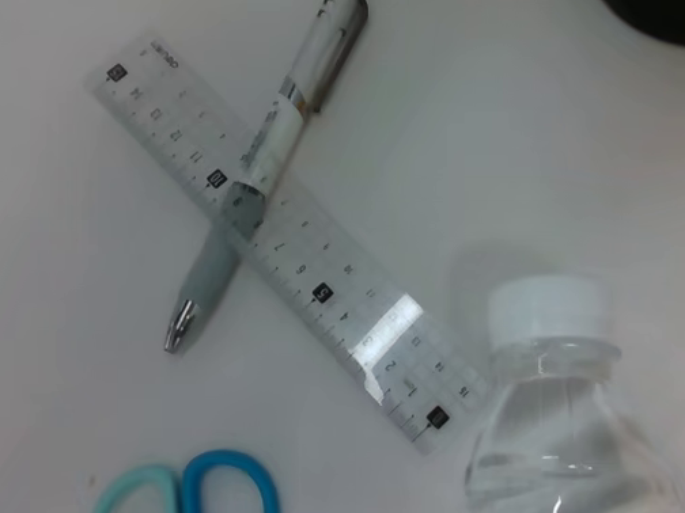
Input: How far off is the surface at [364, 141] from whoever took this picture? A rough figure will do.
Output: 266 mm
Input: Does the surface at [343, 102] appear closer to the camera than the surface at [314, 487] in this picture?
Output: no
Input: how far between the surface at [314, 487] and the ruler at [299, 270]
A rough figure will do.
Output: 64 mm
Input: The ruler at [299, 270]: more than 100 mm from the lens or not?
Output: yes
